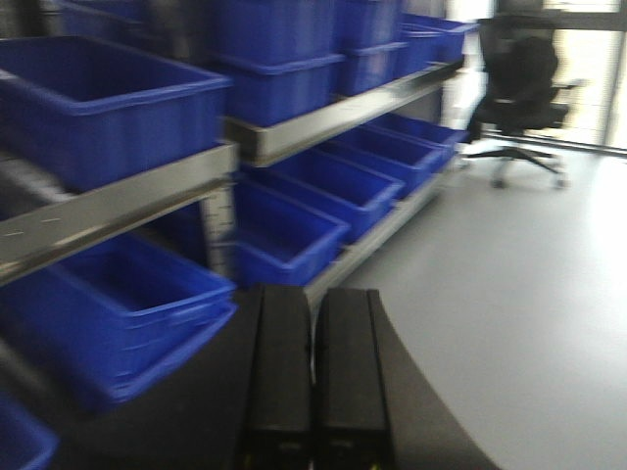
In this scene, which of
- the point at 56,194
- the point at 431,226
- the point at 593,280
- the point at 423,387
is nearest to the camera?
the point at 423,387

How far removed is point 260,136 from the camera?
126.4cm

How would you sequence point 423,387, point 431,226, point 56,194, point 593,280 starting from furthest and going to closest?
point 431,226
point 593,280
point 56,194
point 423,387

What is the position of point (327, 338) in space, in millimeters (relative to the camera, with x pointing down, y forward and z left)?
(26, 100, -5)

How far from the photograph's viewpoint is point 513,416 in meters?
1.340

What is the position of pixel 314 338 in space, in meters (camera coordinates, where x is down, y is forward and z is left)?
(0.026, 0.102, -0.003)

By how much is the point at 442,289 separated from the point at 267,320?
193.5 cm

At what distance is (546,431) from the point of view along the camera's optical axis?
1294 mm

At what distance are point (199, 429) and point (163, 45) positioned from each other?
4.244 ft

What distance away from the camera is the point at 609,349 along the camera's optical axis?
1.573 metres

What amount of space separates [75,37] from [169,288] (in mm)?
652

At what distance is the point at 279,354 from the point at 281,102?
1.245 meters

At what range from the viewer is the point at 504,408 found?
1367 millimetres

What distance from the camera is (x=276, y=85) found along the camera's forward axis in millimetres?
1256

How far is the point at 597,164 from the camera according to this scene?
3179mm

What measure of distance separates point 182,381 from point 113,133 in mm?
788

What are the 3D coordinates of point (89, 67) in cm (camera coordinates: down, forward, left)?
(-39.6, 132.7, 57.3)

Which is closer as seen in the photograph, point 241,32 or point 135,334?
point 135,334

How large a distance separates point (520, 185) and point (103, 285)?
2556mm

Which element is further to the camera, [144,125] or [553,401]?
[553,401]

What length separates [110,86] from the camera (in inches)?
50.32

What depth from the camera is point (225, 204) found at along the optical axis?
41.55 inches

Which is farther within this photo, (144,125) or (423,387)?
(144,125)
